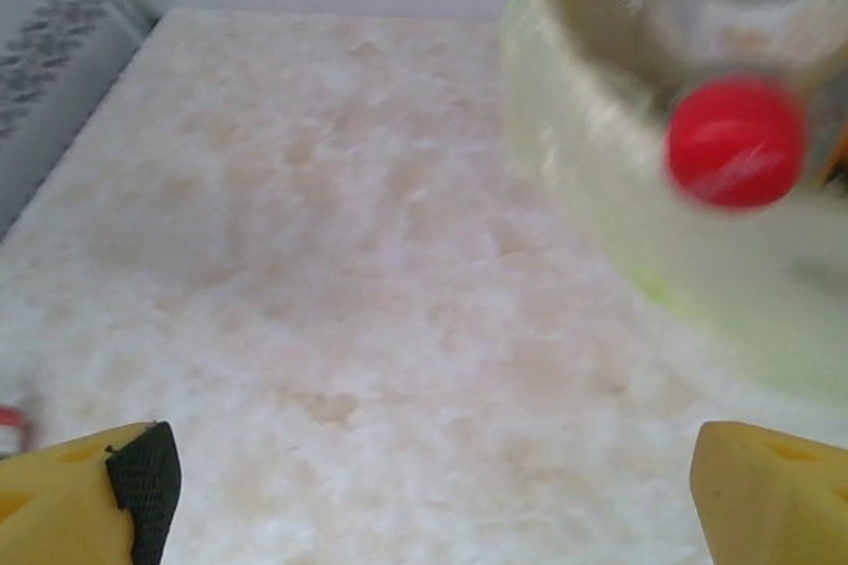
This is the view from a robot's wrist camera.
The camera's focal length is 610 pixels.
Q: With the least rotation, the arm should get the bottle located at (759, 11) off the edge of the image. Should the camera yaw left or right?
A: left
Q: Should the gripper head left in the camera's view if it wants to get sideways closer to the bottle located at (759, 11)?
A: no
